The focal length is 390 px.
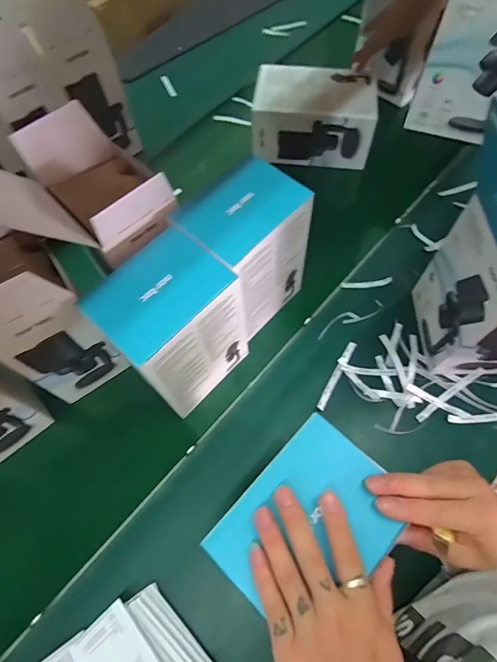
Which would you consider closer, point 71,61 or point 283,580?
point 283,580

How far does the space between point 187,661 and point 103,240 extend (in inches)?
19.85

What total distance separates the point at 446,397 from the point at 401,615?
0.30 metres

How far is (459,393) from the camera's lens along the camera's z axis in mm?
590

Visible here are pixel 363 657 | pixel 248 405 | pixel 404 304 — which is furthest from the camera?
pixel 404 304

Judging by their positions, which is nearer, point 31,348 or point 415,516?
point 415,516

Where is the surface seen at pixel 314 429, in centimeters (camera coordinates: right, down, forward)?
(5.9, 9.0, 35.1)

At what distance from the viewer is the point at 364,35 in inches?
31.09

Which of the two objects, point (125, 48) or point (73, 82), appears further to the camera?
point (125, 48)

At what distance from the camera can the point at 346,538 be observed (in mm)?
297

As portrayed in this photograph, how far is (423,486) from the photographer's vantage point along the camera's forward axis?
1.046 feet

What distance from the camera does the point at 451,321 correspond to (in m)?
0.52

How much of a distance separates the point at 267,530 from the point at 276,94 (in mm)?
747

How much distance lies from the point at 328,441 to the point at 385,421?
0.882 ft

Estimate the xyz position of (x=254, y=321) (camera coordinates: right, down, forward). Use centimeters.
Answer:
(1.0, -1.5, 61.0)

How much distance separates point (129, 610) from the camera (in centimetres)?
47.0

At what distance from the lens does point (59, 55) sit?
618 mm

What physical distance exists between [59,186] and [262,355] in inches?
30.82

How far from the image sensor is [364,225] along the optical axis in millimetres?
967

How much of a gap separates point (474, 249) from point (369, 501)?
33.1 cm

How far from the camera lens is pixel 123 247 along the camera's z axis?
0.50 meters

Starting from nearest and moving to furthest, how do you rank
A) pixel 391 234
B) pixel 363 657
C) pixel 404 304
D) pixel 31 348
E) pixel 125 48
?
1. pixel 363 657
2. pixel 31 348
3. pixel 404 304
4. pixel 391 234
5. pixel 125 48

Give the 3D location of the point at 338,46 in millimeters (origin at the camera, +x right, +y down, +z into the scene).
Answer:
(407, -1287, 1748)
